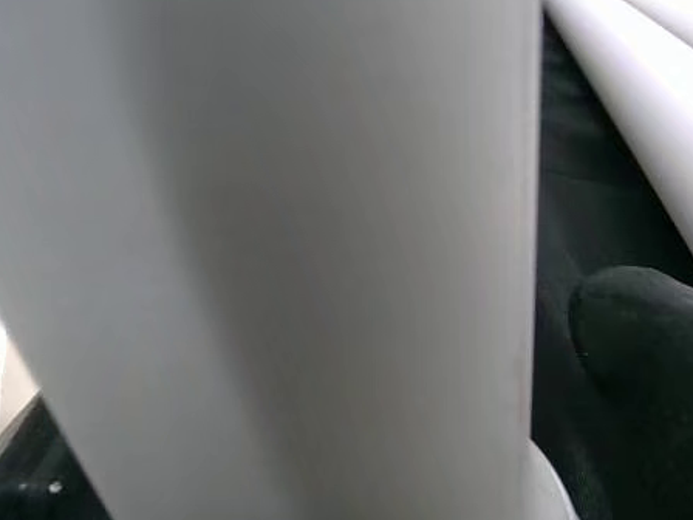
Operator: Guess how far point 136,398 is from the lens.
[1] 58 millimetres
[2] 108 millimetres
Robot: [1] 58 millimetres
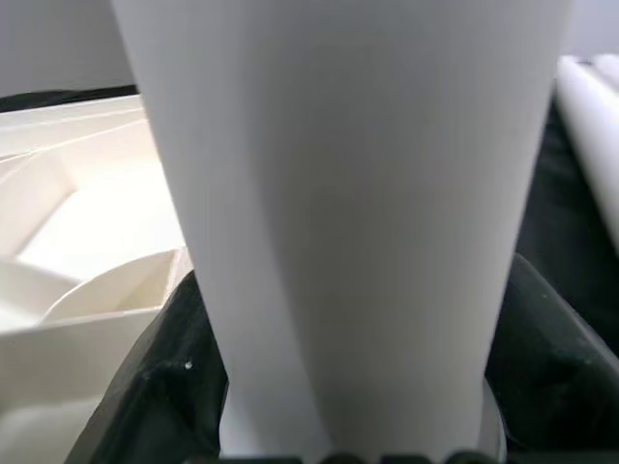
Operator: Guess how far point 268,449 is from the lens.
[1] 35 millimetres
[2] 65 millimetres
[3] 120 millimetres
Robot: [2] 65 millimetres
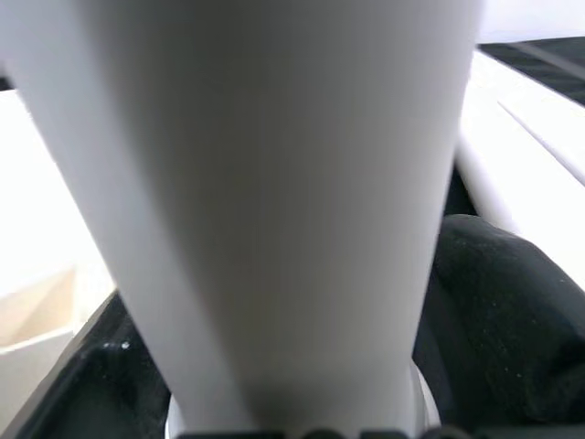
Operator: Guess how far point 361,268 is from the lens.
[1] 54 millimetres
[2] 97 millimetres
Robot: [1] 54 millimetres
